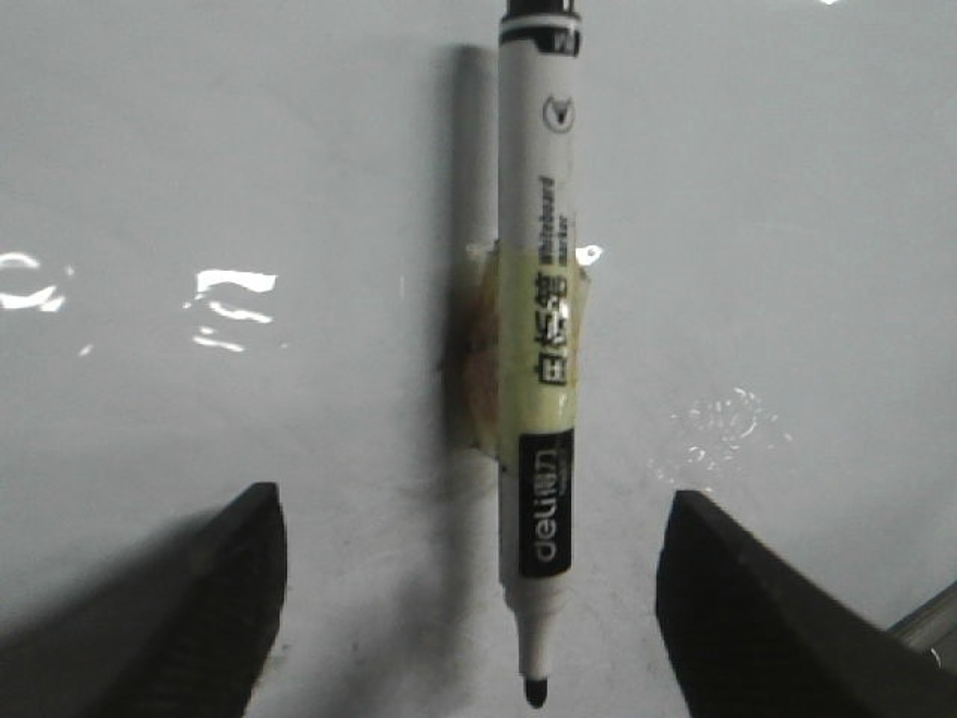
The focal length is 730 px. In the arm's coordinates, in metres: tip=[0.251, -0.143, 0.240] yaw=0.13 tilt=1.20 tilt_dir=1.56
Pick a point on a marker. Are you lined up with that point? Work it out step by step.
Marker: at (543, 373)
Spot straight below the gripper: (379, 666)
Offset right in the picture ≈ 0.009 m
Offset up in the picture ≈ 0.028 m
Picture right, in the arm's axes = (cos(yaw), sin(yaw)) = (cos(0.13), sin(0.13)) = (0.992, 0.130)
Picture up, in the arm's axes = (-sin(yaw), cos(yaw)) = (-0.130, 0.992)
Move = offset right * picture right + offset up * picture up = 0.009 * (0.992, 0.130) + 0.028 * (-0.130, 0.992) = (0.005, 0.029) m
New position = tip + move = (0.251, -0.143) + (0.005, 0.029) = (0.256, -0.114) m
Length of the move = sqrt(0.005^2 + 0.029^2) = 0.029 m
Lined up (within 0.02 m)? 0.029 >= 0.02, so no
